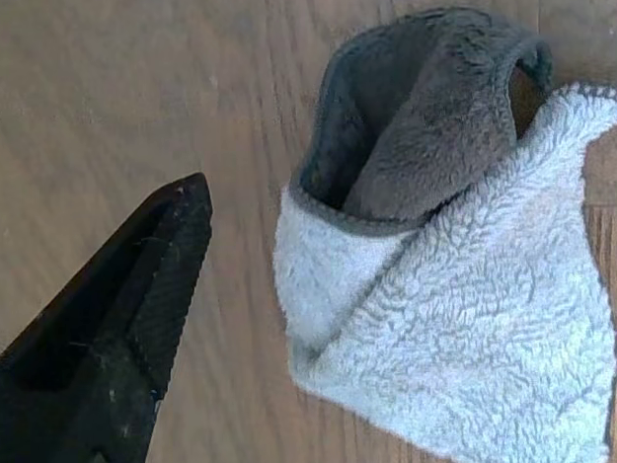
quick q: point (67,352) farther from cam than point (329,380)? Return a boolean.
False
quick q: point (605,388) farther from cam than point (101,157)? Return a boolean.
False
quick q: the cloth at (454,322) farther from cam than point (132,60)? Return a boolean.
False
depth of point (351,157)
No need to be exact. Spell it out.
One hundred eighty-two millimetres
